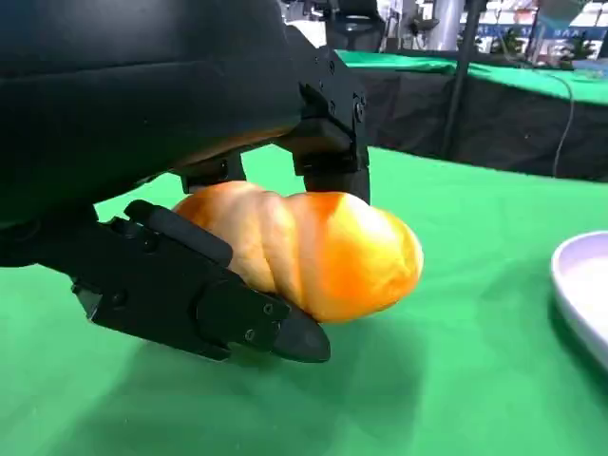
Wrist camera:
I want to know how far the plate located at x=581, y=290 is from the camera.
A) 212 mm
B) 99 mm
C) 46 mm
A) 212 mm
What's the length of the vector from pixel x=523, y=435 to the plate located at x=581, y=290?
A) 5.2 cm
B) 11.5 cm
B) 11.5 cm
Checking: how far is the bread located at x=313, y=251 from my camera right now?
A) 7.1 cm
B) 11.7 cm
B) 11.7 cm
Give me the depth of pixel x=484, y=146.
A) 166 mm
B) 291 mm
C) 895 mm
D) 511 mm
C) 895 mm
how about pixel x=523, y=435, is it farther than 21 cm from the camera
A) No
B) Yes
A) No
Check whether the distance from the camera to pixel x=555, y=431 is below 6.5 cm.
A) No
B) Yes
A) No
